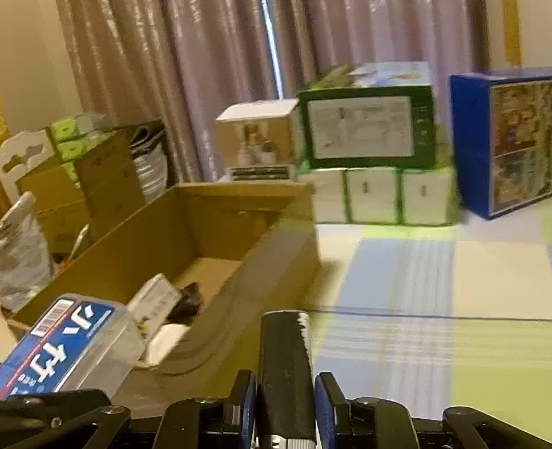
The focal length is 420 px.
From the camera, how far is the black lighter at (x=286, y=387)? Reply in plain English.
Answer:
The camera is 133 millimeters from the black lighter at (x=286, y=387).
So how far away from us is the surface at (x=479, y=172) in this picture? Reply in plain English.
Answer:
It's about 628 millimeters away.
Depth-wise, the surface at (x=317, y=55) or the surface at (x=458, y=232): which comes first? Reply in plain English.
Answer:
the surface at (x=458, y=232)
